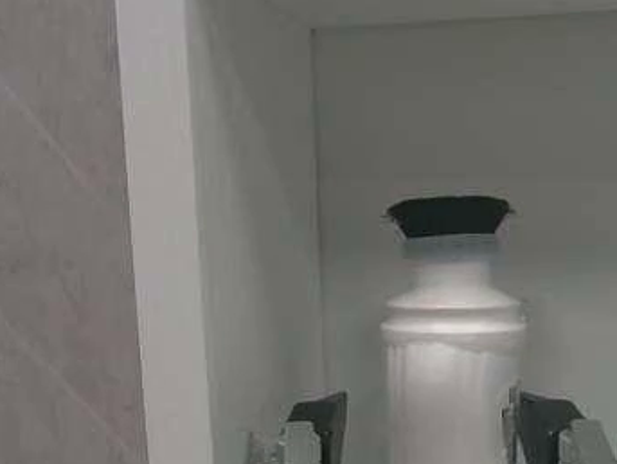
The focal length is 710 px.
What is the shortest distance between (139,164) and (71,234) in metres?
0.137

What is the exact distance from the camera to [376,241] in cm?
24.5

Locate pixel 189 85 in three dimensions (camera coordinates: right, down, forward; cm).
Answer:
(-2.6, -3.2, 16.2)

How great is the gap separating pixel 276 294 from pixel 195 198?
0.054 meters

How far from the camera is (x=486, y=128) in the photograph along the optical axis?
0.232 meters

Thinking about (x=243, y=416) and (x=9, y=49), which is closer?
(x=243, y=416)

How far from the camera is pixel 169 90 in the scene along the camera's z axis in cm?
16.3

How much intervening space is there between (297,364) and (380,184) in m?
0.068

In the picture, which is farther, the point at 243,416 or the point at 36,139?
the point at 36,139

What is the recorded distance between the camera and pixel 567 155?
8.83 inches

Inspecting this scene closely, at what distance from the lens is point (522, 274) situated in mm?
232

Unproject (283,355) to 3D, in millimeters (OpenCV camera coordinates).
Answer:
(-7, 36, 212)

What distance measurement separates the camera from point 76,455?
30.1 cm

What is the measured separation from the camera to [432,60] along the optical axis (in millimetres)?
235

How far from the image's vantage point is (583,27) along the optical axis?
0.719 ft

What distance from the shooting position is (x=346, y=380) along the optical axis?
0.251 m

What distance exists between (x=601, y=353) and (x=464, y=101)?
0.313 ft

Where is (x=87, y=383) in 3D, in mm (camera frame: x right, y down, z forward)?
(-88, 61, 296)

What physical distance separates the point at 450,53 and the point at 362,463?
146mm

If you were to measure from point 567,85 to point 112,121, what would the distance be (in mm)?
169
